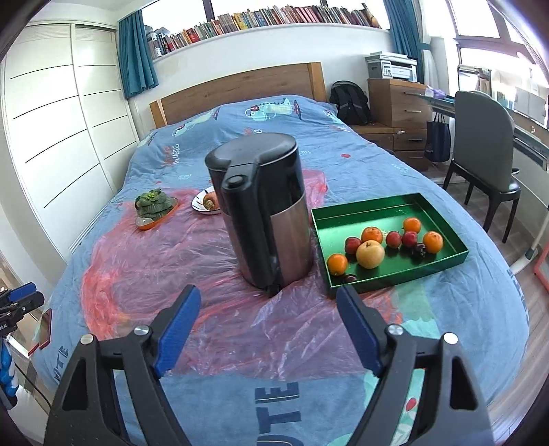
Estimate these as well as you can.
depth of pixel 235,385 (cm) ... 23.4
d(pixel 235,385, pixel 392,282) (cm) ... 28.9
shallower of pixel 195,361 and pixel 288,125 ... pixel 195,361
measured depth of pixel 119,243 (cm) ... 56.3
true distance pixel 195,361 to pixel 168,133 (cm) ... 147.7
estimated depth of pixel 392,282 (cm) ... 29.8
